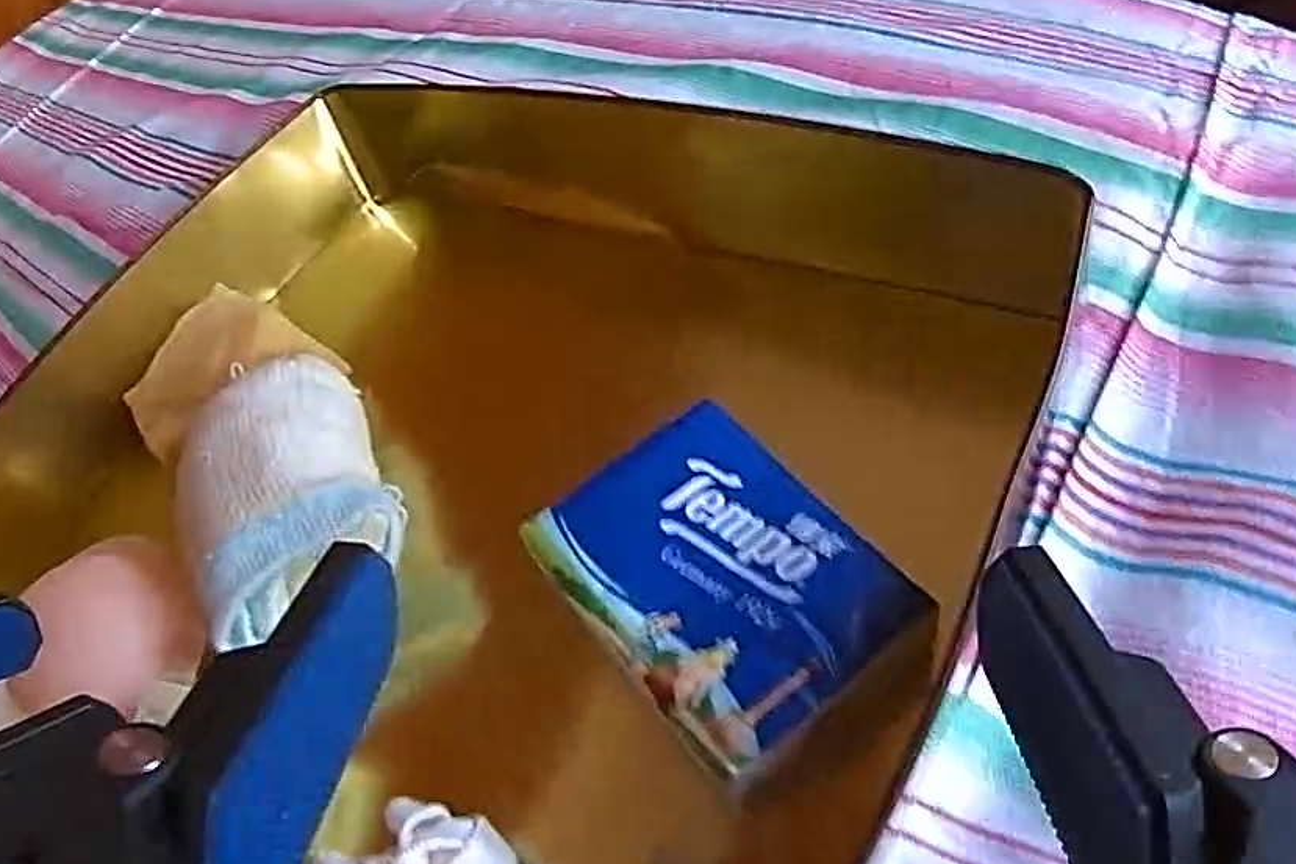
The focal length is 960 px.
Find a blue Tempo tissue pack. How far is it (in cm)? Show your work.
Location: (738, 599)
Edge pixels: (624, 663), (812, 493)
Size in pixels = sqrt((812 - 624)**2 + (663 - 493)**2) = 253 px
True size ~ 5.0 cm
Distance = focal length * true size / size in pixels = 960 * 5.0 / 253 = 19.0 cm
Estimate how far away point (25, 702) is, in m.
0.187
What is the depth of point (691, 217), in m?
0.288
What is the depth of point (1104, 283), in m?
0.250
